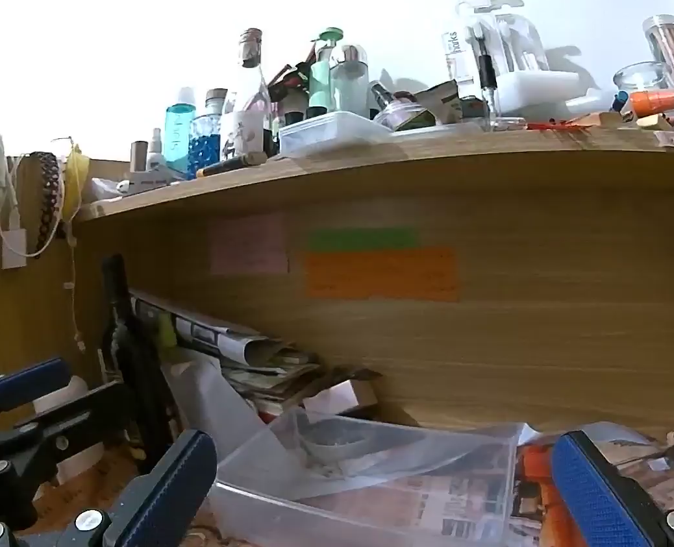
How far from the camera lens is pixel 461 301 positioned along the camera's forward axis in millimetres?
463

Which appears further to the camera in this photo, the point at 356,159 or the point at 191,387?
the point at 191,387

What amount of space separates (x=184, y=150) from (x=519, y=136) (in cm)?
41.6

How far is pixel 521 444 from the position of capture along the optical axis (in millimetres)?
432

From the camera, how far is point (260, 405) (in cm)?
46.8

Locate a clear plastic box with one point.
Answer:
[368,498]

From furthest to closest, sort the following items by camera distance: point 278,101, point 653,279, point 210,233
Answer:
point 210,233 → point 278,101 → point 653,279

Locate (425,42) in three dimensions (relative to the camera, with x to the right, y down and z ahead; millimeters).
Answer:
(108, -317, 468)

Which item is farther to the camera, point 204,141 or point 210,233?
point 210,233

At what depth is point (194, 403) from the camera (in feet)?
1.46

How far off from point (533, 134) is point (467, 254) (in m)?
0.24

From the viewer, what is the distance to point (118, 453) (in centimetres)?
43.1

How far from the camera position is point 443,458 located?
404mm

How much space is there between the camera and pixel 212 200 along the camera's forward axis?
397 millimetres

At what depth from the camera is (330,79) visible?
15.82 inches

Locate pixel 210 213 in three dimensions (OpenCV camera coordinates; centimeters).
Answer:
(-18.8, -9.1, 57.2)

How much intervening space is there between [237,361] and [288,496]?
0.17 m

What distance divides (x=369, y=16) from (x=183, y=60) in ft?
1.22
